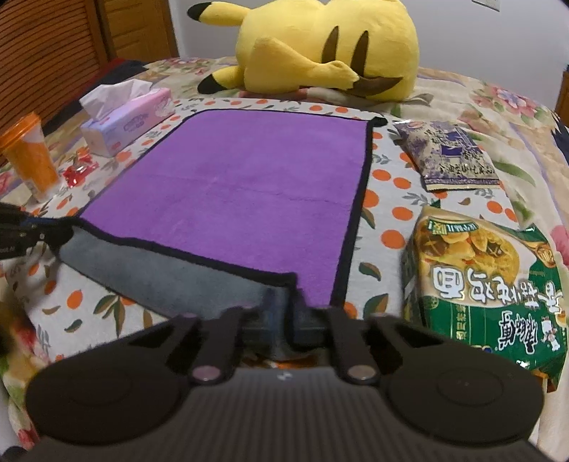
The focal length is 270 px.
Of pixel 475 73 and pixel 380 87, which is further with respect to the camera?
pixel 475 73

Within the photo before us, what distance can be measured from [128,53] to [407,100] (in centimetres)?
163.2

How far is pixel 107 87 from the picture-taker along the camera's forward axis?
30.3cm

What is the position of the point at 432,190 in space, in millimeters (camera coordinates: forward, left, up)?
(249, -158, 44)

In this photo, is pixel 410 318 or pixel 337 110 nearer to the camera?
pixel 410 318

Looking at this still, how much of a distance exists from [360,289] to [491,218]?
0.18 meters

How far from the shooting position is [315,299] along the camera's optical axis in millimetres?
171

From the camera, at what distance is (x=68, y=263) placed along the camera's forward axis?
0.20 m

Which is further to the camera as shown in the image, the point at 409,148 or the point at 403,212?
the point at 409,148

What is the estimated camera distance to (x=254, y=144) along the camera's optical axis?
12.35 inches

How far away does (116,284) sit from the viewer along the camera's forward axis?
18.2 centimetres

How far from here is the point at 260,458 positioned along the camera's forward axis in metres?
0.03

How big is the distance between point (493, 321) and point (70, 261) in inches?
13.65

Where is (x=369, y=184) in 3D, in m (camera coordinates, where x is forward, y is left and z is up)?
(0.257, -0.087, 0.047)

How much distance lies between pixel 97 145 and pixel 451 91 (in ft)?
2.59

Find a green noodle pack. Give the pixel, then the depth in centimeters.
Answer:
[488, 281], 12.9 centimeters

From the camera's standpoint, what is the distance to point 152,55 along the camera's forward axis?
1.33m

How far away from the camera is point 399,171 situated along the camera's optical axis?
10.70 inches

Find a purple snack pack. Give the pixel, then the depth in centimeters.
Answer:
(448, 156), 24.9 centimeters
